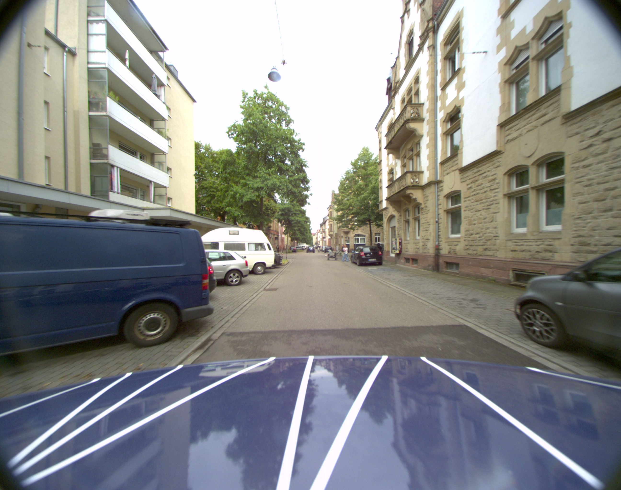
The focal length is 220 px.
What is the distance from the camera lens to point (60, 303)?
273cm

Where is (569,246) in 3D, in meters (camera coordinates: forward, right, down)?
(5.38, 6.36, -0.03)

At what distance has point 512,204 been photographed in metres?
7.13

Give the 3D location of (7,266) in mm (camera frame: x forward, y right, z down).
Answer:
(2538, -3537, 223)

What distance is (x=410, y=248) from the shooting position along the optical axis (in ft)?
44.6

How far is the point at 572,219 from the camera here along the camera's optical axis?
5.33m

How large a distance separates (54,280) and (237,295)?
16.6ft

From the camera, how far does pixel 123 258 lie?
318 cm

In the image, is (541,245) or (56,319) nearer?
(56,319)

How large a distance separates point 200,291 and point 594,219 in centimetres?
848

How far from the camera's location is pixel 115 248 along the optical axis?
3.16m

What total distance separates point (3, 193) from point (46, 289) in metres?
6.41

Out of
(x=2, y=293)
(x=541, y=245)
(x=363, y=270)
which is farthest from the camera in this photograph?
(x=363, y=270)

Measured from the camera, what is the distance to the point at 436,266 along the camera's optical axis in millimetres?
10926

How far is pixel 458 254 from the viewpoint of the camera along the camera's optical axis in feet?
31.2

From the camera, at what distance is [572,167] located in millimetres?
5304

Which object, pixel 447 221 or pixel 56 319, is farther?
pixel 447 221

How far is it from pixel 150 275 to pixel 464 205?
10756 millimetres

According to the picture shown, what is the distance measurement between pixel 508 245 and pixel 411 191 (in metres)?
5.64

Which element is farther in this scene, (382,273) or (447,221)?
(382,273)

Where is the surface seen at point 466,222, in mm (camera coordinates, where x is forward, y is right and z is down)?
(8966, 6356, -1040)

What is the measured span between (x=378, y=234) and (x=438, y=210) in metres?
35.3

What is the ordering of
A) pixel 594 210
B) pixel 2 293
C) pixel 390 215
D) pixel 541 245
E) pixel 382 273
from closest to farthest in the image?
pixel 2 293, pixel 594 210, pixel 541 245, pixel 382 273, pixel 390 215
